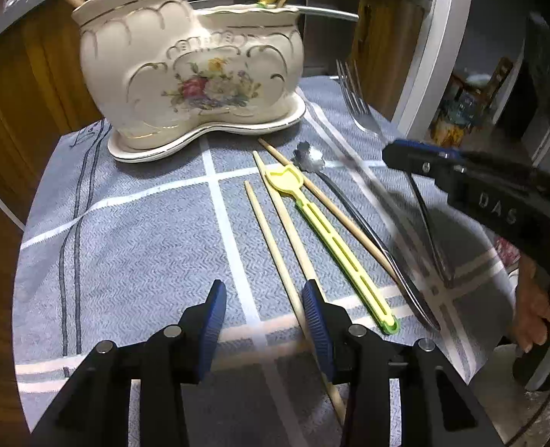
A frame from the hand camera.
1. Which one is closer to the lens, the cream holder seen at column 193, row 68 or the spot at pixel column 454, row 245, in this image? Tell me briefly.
Should be the cream holder seen at column 193, row 68.
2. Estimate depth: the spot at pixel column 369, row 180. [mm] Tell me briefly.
Roughly 183 mm from the viewpoint.
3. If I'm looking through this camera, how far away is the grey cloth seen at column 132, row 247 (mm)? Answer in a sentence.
Its depth is about 137 mm.
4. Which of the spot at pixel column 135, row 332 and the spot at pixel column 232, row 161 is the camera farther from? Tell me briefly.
Looks like the spot at pixel column 232, row 161.
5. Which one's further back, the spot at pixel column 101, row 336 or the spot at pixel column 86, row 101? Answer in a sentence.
The spot at pixel column 86, row 101 is further away.
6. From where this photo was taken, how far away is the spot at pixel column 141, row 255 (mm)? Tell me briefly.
134 mm.
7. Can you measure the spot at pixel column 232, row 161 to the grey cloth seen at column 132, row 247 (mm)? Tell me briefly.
About 103 mm apart.
